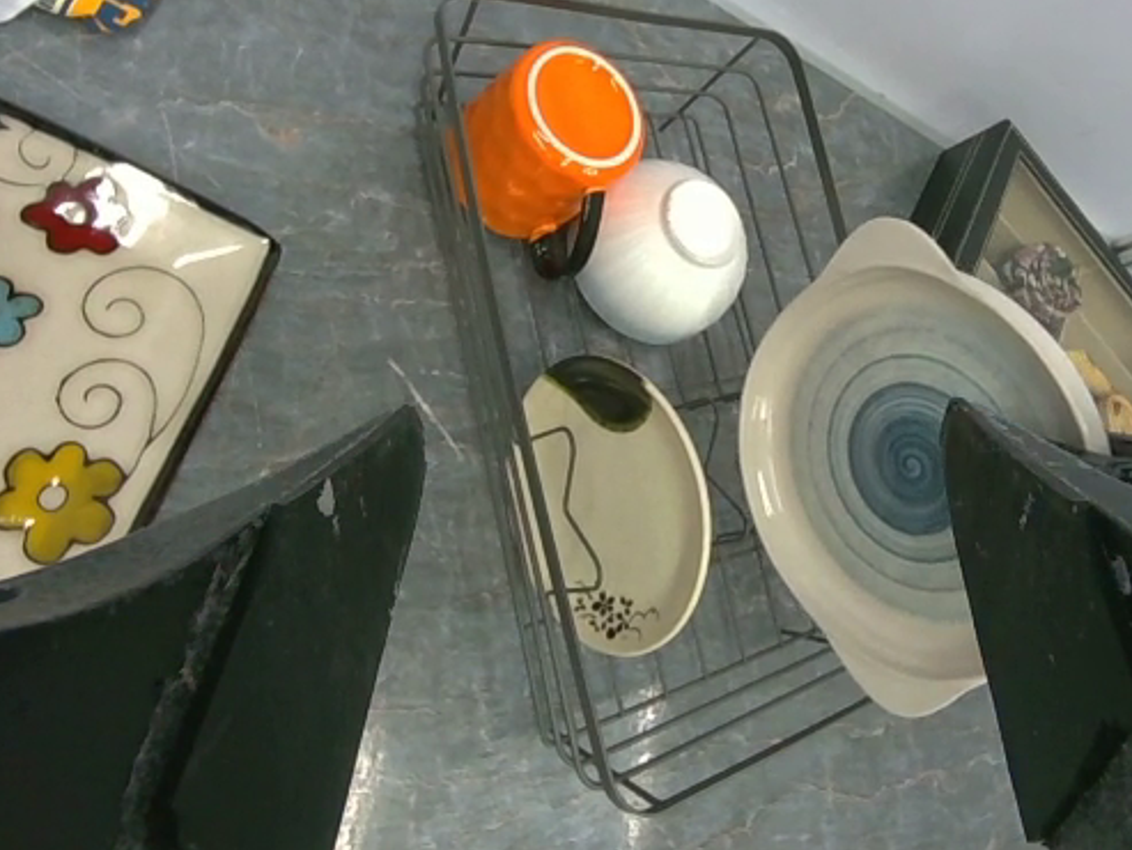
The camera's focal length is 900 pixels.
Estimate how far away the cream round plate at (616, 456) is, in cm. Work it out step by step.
True size ≈ 14.2 cm
Opposite edges: (591, 356), (662, 643)
Apparent size = √((662 - 591)² + (643 - 356)²) = 296 px
Distance = focal length × true size / apparent size = 900 × 14.2 / 296 = 43.2 cm
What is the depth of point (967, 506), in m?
0.14
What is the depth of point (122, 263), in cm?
41.7
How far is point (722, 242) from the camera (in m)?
0.54
